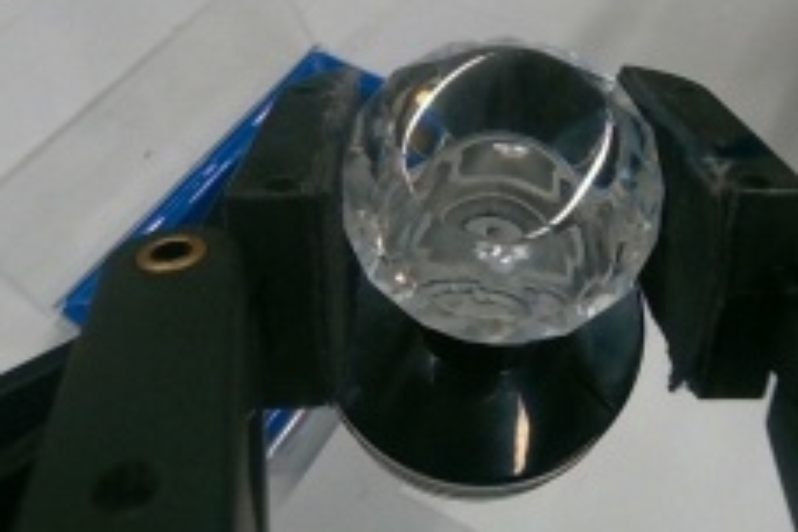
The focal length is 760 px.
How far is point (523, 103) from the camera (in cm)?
10.0
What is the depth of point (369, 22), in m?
0.33
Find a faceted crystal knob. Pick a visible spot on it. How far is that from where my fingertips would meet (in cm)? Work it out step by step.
Where the fingertips would meet: pixel (482, 150), depth ≈ 10.8 cm
Faceted crystal knob: pixel (502, 162), depth ≈ 9.5 cm
Forward = object depth − fingertip depth = 9.5 − 10.8 = -1.3 cm
Right of the fingertips ≈ 0.2 cm
Down from the fingertips ≈ 0.2 cm
Straight-line distance = √(forward² + right² + down²) = √((-1.3)² + 0.2² + 0.2²) = 1.3 cm
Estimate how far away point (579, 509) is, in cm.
20.8
